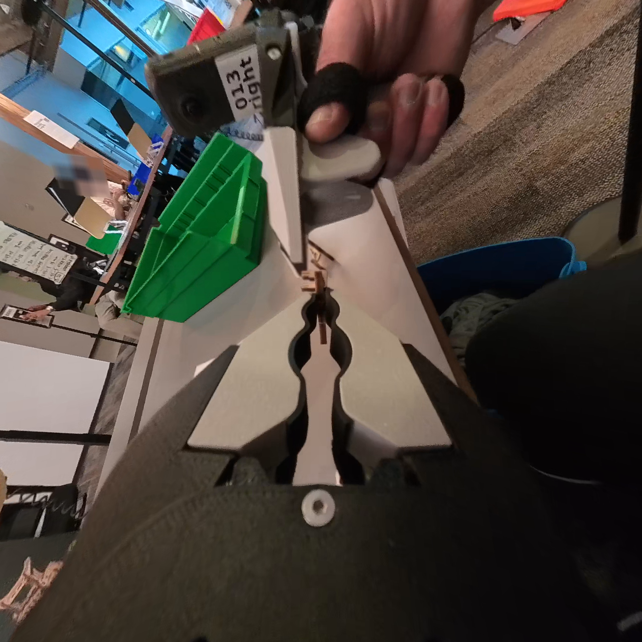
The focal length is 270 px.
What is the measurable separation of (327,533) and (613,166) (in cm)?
109.7

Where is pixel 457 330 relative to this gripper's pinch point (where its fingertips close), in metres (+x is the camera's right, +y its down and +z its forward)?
(0.356, 0.041, 0.550)

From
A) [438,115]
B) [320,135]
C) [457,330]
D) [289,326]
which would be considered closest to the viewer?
[289,326]

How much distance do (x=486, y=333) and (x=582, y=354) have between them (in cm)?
7.2

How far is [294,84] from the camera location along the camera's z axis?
13.9 centimetres

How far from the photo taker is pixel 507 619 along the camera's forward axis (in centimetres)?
3.8

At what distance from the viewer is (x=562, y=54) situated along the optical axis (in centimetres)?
90.6

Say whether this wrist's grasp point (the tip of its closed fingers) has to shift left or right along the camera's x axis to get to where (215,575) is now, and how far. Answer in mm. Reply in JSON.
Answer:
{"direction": "left", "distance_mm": 16}

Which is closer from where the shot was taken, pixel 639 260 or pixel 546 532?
pixel 546 532

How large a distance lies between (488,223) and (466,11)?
0.884 m

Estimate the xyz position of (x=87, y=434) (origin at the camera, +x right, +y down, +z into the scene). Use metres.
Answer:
(-1.438, 0.700, 1.661)

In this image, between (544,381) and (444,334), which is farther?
(544,381)

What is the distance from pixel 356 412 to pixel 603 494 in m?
0.395

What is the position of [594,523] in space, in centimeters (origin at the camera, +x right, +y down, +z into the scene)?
(33.1, 24.5, 32.6)

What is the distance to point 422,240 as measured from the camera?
1.041m

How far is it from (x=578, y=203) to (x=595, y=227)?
107 mm

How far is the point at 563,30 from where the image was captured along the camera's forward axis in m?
0.933

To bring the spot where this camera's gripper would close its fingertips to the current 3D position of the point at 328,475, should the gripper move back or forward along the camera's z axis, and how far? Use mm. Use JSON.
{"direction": "forward", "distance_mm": 44}

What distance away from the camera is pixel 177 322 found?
0.573 metres

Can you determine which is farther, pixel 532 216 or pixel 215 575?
pixel 532 216

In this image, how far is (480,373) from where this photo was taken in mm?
257

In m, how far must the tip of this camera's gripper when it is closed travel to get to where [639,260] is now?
0.219

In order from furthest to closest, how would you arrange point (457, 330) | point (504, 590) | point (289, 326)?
point (457, 330), point (289, 326), point (504, 590)

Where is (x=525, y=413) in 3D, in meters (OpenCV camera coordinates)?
(0.171, 0.078, 0.226)

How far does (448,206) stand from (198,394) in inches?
45.59

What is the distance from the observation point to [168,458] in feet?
0.199

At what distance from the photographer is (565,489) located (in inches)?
11.73
